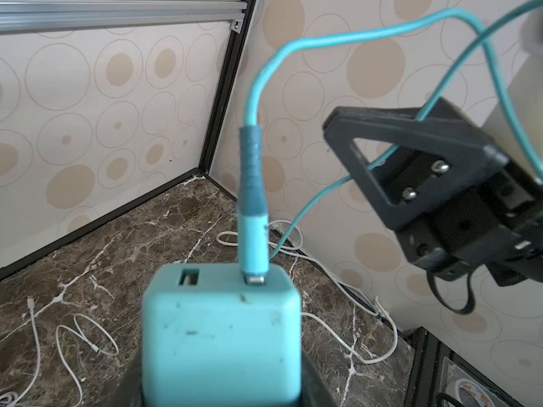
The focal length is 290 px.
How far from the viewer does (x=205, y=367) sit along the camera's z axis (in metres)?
0.068

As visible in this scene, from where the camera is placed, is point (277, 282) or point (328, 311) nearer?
point (277, 282)

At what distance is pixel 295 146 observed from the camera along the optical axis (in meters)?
0.767

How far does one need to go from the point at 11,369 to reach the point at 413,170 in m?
0.591

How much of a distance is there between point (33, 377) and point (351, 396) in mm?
566

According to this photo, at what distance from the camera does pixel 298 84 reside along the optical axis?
0.697 m

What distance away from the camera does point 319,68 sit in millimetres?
662

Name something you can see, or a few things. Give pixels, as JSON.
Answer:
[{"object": "teal cable", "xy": [250, 194]}]

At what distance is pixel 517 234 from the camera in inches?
6.84

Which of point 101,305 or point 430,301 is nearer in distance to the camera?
point 101,305

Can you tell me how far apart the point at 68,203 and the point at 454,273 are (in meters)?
0.659

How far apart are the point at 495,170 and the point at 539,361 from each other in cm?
73.8

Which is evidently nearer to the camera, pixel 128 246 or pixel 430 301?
pixel 128 246

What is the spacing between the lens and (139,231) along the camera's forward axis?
647mm

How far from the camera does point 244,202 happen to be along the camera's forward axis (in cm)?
7.4

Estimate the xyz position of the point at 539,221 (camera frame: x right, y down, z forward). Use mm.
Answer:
(127, 8, 166)

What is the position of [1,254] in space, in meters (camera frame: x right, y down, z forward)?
(-0.529, 0.094, 0.476)

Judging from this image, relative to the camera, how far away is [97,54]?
1.444 ft
